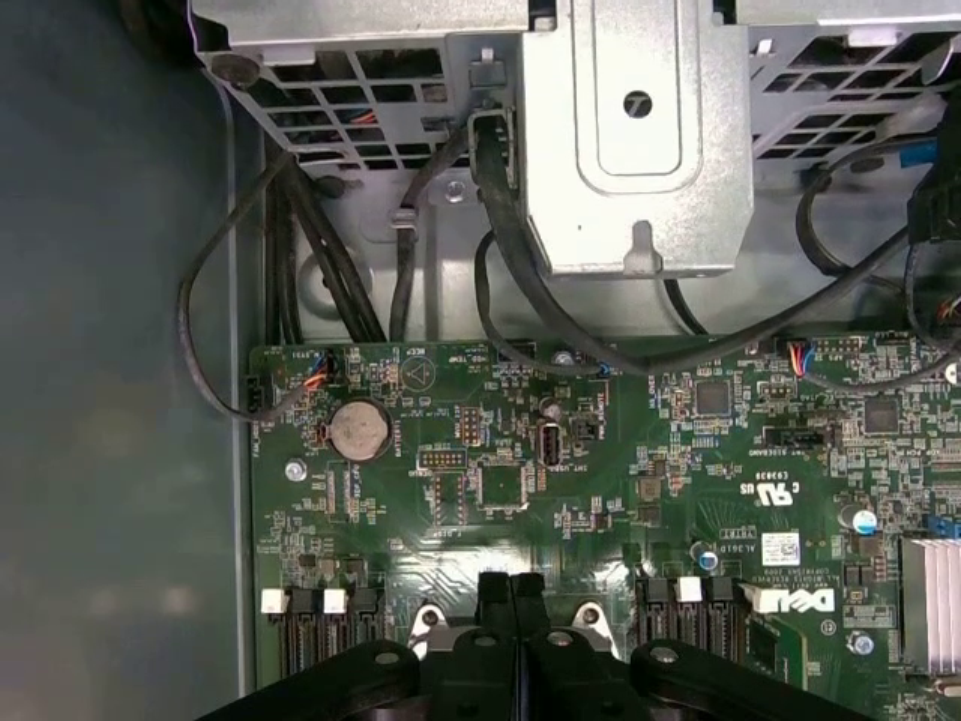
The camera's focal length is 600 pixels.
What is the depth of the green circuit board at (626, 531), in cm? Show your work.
Physical size: about 23.5 cm
Endpoints: (253, 531), (928, 531)
Apparent size = 928 - 253 = 675 px
Distance = focal length * physical size / apparent size = 600 * 23.5 / 675 = 20.9 cm
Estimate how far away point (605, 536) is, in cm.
20.7
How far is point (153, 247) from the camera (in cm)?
15.6
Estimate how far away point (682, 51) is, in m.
0.126
